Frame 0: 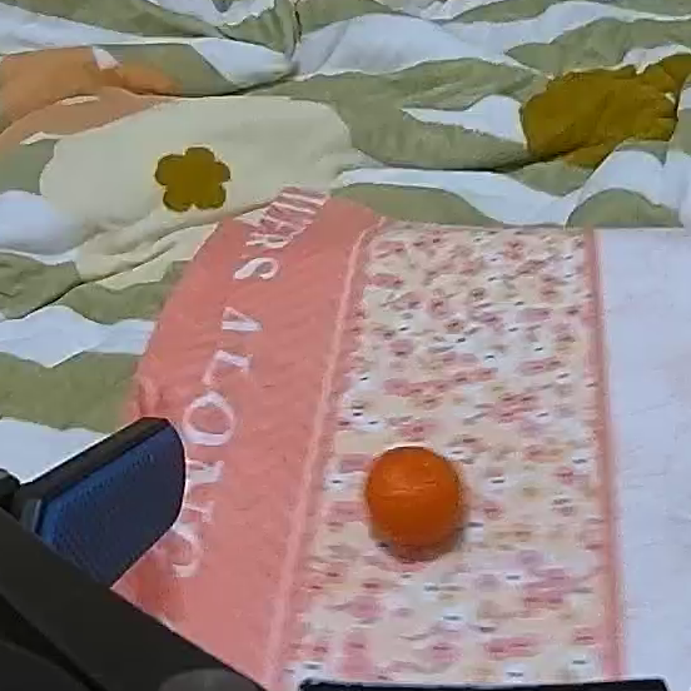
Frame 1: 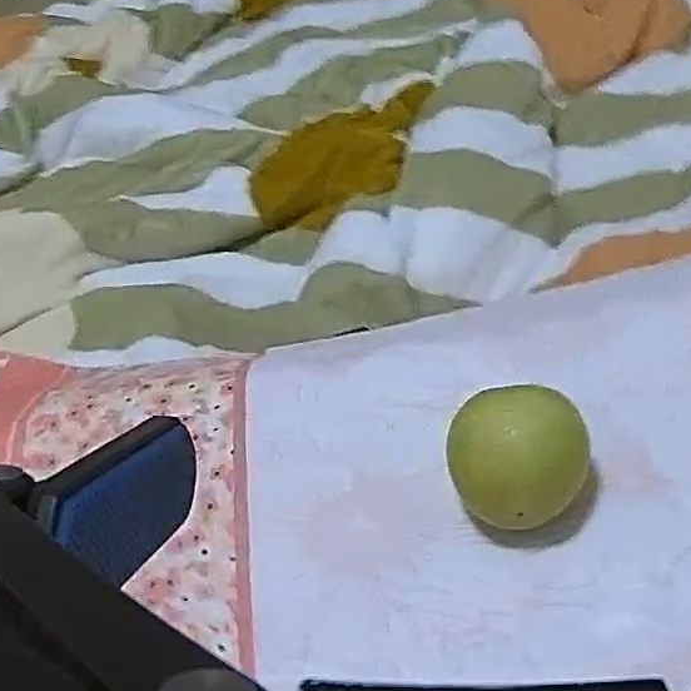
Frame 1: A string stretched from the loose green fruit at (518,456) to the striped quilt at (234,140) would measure 25 inches.
